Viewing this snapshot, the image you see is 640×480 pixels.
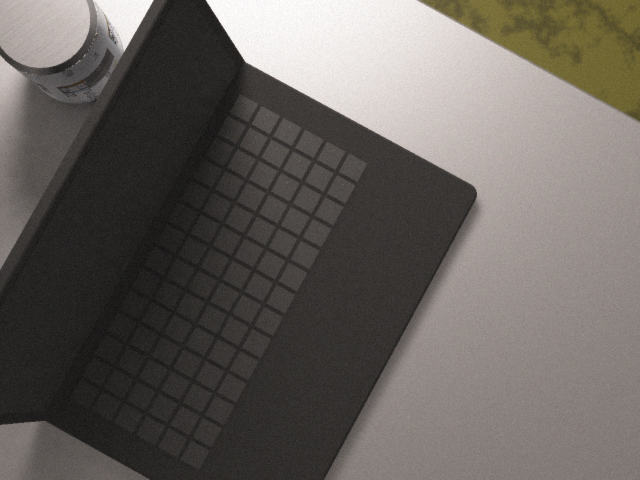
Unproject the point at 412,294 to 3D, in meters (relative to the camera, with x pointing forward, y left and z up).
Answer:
(0.821, -0.070, -0.041)

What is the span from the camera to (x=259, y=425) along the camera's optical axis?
815 millimetres

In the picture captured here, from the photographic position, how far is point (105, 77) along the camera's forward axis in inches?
31.85

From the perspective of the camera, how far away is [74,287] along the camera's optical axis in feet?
2.414

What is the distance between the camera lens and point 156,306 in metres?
0.820

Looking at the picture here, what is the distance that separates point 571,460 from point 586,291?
0.129m

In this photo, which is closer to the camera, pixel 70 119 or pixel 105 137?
pixel 105 137

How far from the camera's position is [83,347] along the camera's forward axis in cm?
81.6

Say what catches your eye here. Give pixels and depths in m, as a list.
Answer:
- can (60, 46): 0.734 m

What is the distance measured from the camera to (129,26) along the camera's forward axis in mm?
847

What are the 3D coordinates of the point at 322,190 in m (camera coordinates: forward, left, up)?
(0.825, -0.002, 0.038)

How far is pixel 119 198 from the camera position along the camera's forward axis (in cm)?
73.1

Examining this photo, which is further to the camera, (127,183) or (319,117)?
(319,117)

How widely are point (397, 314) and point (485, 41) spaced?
0.735 ft

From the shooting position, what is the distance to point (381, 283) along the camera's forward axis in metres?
0.822

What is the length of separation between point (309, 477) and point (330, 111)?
27.7cm

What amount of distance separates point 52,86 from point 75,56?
49 mm

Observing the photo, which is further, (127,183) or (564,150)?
(564,150)
